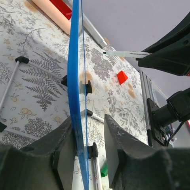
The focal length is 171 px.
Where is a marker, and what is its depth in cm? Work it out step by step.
Pixel: (126, 53)
Edge pixels: (103, 53), (146, 55)
Size in the image = sqrt((146 - 103)^2 + (55 - 53)^2) = 43 px
Physical size ≈ 7.3 cm
Depth = focal length * physical size / size in the image = 171 * 7.3 / 43 = 29.0 cm
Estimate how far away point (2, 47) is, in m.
0.307
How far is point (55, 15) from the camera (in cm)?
48.0
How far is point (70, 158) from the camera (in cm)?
11.3
